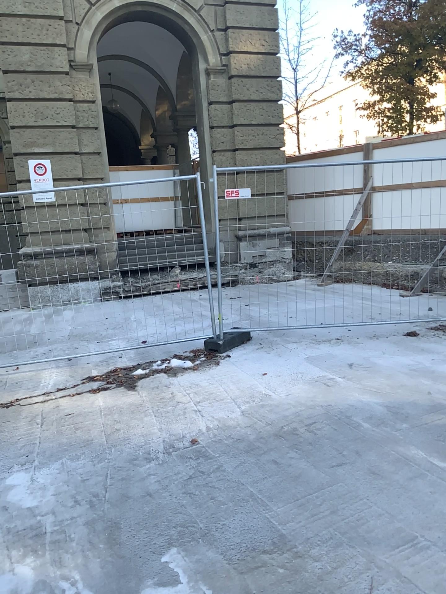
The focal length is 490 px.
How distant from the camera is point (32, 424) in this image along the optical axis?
3.91m

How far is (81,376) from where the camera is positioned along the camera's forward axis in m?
4.97

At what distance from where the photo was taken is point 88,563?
88.7 inches

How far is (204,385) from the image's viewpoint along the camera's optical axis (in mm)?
4473

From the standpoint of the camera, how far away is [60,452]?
3.38 metres

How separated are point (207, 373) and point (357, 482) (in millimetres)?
2332

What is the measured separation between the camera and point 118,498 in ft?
9.01

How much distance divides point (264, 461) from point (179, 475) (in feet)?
1.72

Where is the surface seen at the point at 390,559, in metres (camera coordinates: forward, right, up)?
(2.06, 0.70, -1.13)

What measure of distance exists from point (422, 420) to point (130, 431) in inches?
80.7

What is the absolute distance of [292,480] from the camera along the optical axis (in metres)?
2.76

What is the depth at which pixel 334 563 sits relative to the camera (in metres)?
2.08

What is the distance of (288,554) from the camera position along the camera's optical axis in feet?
7.13

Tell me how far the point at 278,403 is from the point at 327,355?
4.31 feet

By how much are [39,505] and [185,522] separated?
0.88 metres

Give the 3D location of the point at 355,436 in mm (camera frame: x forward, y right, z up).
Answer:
(3170, 858, -939)

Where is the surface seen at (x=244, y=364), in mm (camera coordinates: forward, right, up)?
(4980, 221, -747)
